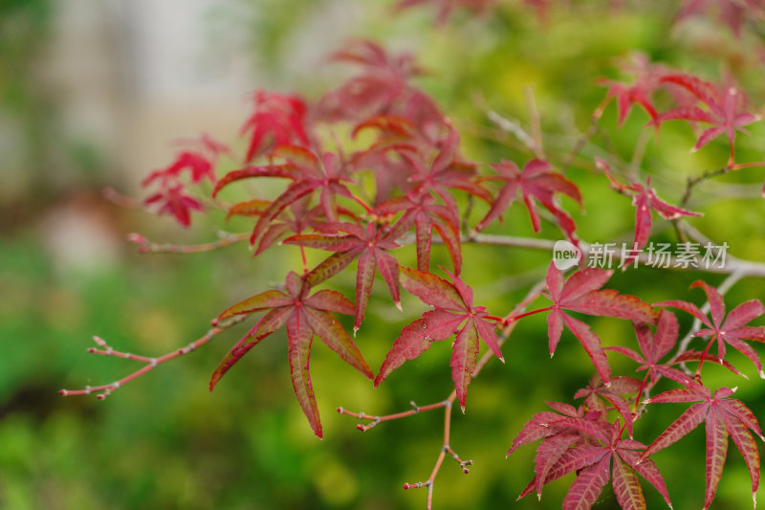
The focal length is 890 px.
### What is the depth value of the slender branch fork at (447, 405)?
37.9 cm

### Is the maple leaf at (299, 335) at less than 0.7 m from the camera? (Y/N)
Y

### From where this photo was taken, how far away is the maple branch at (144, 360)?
38.4 cm

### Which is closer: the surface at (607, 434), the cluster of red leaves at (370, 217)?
the surface at (607, 434)

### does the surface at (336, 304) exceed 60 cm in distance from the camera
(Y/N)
N

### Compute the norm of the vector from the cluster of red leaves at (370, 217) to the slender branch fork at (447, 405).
8.8 cm

